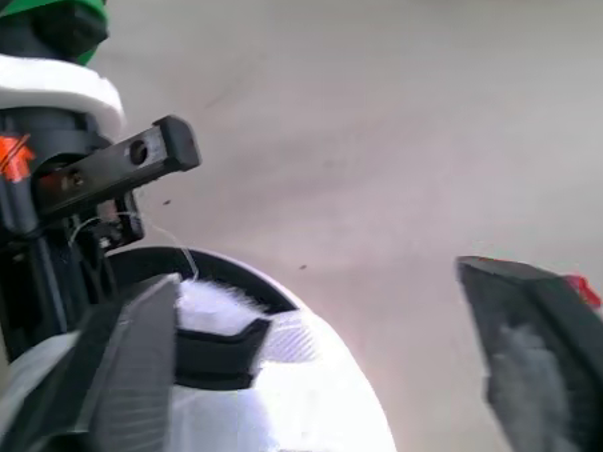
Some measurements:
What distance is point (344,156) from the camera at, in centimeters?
Somewhere near 19.4 cm.
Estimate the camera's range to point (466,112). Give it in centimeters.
19.3 cm from the camera.
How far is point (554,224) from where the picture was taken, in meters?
Roughly 0.166 m.
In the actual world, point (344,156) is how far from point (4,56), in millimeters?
Best guess: 113 mm.
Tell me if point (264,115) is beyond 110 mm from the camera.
yes
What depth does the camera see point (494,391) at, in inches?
3.5 in or so.
